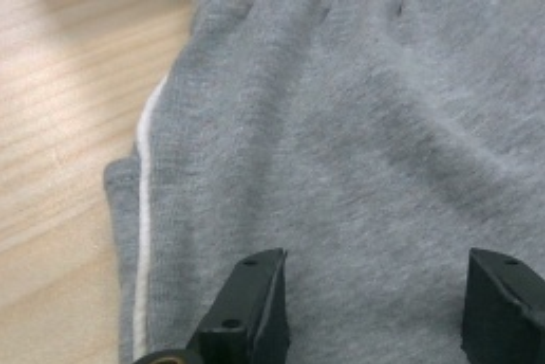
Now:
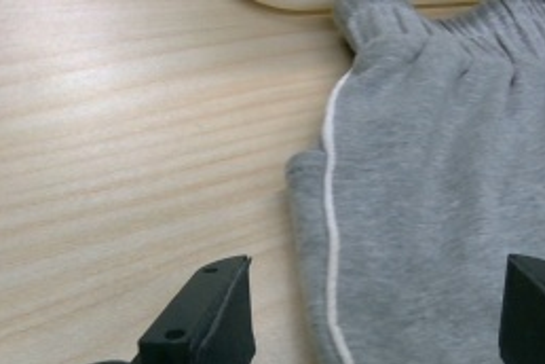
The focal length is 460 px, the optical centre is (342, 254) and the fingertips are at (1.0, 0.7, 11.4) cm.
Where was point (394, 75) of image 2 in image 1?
[222, 35]
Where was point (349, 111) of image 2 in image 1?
[172, 93]
